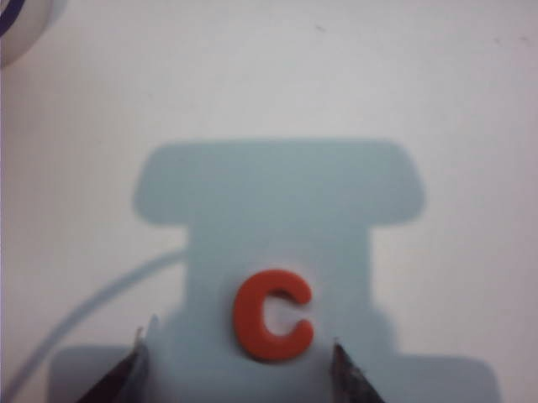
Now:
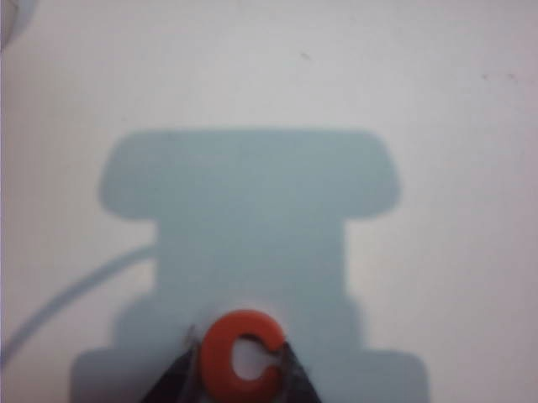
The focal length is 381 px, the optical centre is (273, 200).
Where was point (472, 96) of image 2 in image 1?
[483, 74]
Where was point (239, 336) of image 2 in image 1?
[269, 293]
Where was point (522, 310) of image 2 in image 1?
out of view
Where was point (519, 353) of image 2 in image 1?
out of view
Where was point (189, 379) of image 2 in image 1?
on the gripper
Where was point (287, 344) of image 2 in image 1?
on the gripper
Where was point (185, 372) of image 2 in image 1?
on the gripper
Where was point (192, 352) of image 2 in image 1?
on the gripper
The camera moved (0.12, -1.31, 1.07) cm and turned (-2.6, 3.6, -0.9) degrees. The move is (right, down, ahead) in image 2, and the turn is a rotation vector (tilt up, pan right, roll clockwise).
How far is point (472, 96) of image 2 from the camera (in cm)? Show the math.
In image 1: (483, 74)
Lens distortion: small
With the camera's turn undone = (483, 74) rotated by (2.6, -3.6, 0.9) degrees = (458, 62)
Disparity in y = 62 − 96 = -34 px
Pixels from centre = 62 − 200 = -138 px
Depth = (focal length × move down − pixels from centre × move ahead) / disparity = (381 × (-1.31) − (-138) × 1.07) / (-34) = (-499.11 − (-147.66)) / (-34) = -351.45 / (-34) = 10.3 cm
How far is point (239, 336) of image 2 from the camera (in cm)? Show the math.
In image 1: (269, 293)
Lens distortion: small
With the camera's turn undone = (269, 293) rotated by (2.6, -3.6, 0.9) degrees = (244, 275)
Disparity in y = 275 − 336 = -61 px
Pixels from centre = 275 − 200 = 75 px
Depth = (focal length × move down − pixels from centre × move ahead) / disparity = (381 × (-1.31) − 75 × 1.07) / (-61) = (-499.11 − 80.25) / (-61) = -579.36 / (-61) = 9.5 cm
